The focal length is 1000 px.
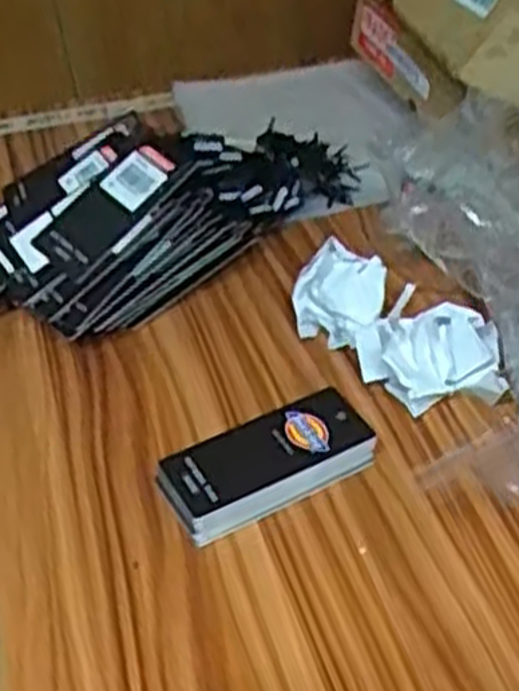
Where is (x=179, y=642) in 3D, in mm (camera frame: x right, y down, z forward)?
(-38, 140, 464)

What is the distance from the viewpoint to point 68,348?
63.5 centimetres

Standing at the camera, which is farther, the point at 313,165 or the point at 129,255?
the point at 313,165

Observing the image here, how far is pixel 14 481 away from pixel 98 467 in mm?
48

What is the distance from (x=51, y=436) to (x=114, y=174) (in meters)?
0.189

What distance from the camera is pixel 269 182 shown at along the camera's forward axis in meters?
0.729

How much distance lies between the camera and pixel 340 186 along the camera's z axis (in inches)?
30.06

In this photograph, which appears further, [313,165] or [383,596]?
[313,165]

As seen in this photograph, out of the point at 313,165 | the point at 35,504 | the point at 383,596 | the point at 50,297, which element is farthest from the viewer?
the point at 313,165

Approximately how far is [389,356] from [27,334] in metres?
0.242

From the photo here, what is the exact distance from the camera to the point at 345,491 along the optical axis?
0.527 m

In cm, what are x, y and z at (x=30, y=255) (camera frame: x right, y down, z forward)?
(-14.5, -5.6, 65.6)

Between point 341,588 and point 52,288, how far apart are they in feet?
0.939

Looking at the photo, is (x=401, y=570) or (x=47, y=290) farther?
(x=47, y=290)

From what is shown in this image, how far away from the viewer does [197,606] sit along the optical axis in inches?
18.87

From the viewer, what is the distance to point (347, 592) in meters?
0.472

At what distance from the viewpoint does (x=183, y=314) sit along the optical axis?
26.37 inches

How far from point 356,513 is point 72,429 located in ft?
0.568

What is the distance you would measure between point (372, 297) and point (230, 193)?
0.451 ft

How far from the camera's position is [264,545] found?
1.656 ft

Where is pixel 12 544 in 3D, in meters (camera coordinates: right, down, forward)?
(-0.129, 0.104, 0.527)

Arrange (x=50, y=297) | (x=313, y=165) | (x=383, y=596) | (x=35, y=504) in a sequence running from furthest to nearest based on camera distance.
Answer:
1. (x=313, y=165)
2. (x=50, y=297)
3. (x=35, y=504)
4. (x=383, y=596)

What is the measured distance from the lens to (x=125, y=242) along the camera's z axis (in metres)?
0.647
